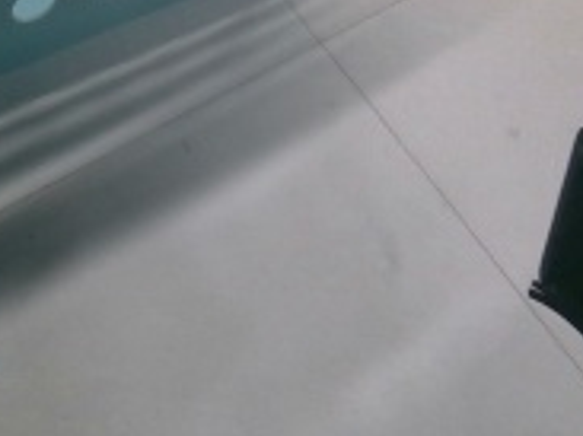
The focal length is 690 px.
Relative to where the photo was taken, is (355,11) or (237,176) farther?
(355,11)

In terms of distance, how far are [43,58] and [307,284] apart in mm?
72

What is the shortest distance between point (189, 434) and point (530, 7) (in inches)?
5.28

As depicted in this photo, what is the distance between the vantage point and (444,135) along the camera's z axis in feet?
0.53

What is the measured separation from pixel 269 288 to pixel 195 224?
0.02m

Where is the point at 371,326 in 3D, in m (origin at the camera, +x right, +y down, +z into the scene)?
(0.015, 0.021, 0.139)

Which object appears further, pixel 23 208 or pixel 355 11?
pixel 355 11

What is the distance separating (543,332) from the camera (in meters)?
0.15

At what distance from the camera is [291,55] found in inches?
6.21

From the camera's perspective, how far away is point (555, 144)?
0.557ft

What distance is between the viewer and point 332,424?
130mm

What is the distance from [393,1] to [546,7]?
0.04m

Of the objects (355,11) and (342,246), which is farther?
(355,11)

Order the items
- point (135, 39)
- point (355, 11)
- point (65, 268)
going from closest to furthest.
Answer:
1. point (65, 268)
2. point (135, 39)
3. point (355, 11)

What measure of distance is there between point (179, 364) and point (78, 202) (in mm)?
37

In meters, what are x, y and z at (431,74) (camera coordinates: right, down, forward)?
(0.031, -0.033, 0.167)

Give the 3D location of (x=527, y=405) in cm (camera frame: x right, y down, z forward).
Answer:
(4.4, 3.6, 14.3)

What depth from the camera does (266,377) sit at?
0.13 m

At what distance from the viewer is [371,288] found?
142 millimetres

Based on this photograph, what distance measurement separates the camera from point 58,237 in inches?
4.97

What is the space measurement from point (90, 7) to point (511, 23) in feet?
0.34

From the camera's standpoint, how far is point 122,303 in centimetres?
12.6

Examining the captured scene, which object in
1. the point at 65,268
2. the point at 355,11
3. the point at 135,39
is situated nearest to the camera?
the point at 65,268
